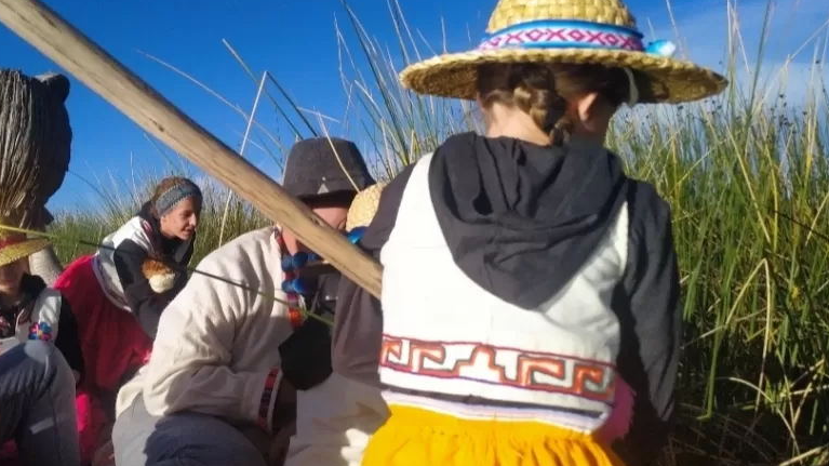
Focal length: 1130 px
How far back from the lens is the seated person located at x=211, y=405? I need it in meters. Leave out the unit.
2.76
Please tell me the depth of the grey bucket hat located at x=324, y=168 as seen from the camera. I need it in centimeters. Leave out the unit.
295
